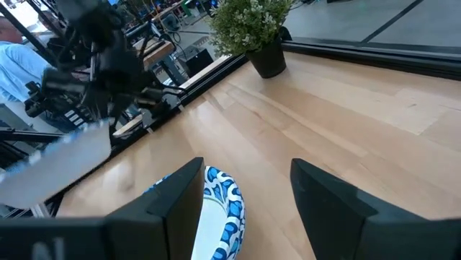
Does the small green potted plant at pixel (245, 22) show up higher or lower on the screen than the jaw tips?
higher

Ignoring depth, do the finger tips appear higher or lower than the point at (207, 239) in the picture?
higher

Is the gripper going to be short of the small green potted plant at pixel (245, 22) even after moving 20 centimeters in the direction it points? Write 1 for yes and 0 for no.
1

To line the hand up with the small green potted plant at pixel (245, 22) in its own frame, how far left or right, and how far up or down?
1.9 centimeters right, 9.1 centimeters up

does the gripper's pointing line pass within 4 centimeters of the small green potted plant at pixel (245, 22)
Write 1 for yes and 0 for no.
0

